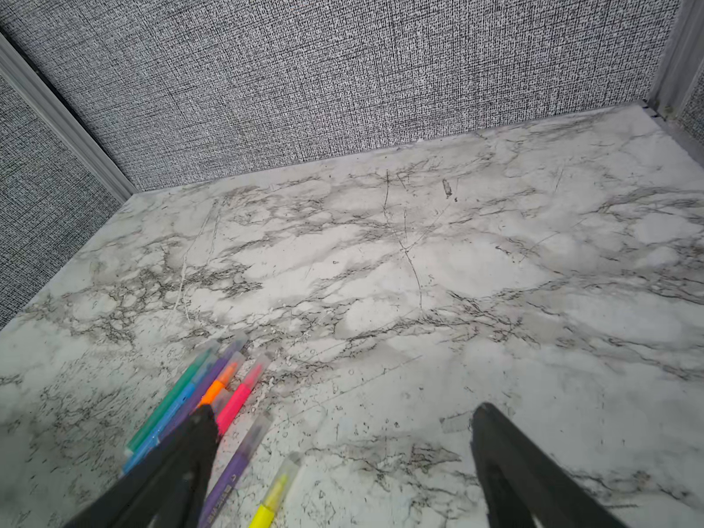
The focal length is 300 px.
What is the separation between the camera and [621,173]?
1.253 feet

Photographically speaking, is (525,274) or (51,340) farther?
(51,340)

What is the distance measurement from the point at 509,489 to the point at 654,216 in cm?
39.9

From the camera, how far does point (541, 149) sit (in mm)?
452

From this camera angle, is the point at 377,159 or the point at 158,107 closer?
the point at 377,159

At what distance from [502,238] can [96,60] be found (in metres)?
0.867

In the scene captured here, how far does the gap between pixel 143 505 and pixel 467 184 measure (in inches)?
18.62

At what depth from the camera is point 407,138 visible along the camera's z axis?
1.971ft

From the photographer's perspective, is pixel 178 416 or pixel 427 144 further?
pixel 427 144

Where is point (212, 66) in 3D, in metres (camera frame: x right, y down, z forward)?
(-0.284, -0.374, 0.585)

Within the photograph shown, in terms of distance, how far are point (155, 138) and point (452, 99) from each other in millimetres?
699

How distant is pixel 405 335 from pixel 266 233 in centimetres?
30.4

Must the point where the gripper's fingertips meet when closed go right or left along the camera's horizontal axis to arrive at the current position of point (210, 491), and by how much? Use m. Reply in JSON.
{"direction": "left", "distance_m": 0.131}

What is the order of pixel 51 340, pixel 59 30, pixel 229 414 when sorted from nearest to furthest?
pixel 229 414 < pixel 51 340 < pixel 59 30

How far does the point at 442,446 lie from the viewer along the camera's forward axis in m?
0.251

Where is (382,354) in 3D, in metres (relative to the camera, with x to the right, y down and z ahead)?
(0.032, 0.089, 0.316)

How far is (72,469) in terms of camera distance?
1.072 feet

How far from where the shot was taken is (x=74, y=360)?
43.6 cm

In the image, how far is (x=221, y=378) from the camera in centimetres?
33.8

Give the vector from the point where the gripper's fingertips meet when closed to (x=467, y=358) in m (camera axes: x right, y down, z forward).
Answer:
(0.113, 0.037, 0.194)

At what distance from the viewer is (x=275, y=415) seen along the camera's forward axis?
30.7 cm

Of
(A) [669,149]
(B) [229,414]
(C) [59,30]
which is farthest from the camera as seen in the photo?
(C) [59,30]

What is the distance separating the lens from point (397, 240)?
413 mm

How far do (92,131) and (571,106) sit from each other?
1.084 metres

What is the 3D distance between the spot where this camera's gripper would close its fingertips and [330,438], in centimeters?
21.0

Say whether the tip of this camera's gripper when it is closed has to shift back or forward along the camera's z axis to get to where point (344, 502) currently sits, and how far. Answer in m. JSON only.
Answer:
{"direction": "forward", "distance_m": 0.149}

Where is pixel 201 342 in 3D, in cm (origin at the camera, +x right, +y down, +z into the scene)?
(-20.2, 9.7, 39.4)
